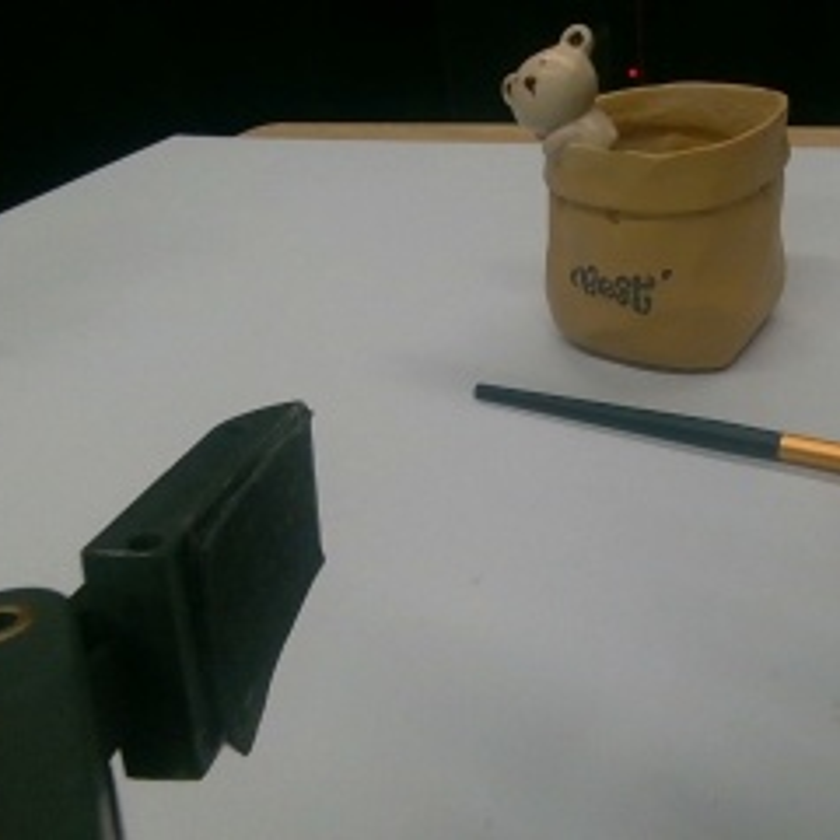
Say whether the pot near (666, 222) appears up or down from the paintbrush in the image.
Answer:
Up.
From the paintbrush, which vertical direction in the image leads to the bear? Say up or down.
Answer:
Up.
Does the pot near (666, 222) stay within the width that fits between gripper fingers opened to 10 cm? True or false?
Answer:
True.
